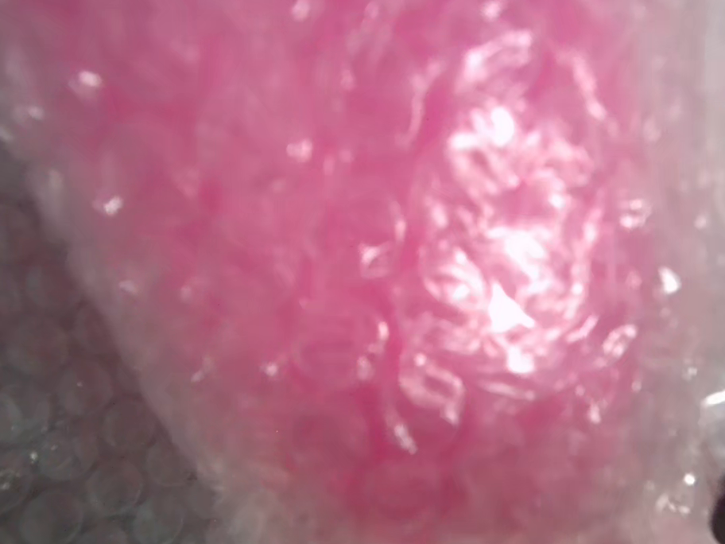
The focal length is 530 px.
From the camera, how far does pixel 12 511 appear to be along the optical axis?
9.7 cm

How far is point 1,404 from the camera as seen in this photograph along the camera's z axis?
0.097 m

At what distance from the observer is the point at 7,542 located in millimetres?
96

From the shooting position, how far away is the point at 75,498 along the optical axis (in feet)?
0.334

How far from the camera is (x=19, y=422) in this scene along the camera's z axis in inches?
3.85

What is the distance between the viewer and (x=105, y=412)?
0.344ft

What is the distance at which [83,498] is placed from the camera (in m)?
0.102
